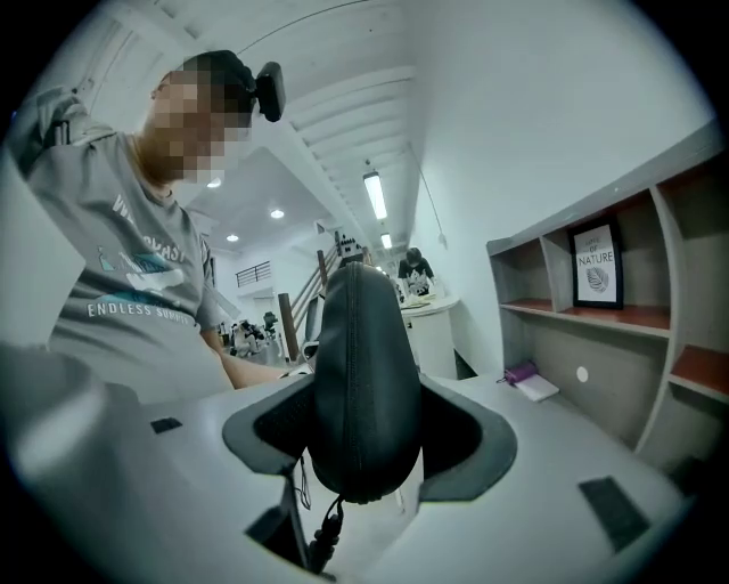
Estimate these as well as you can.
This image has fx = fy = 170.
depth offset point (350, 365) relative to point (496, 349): -33 inches.
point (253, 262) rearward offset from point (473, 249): 171 inches.
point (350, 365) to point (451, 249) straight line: 64 inches.
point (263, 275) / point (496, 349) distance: 245 inches.
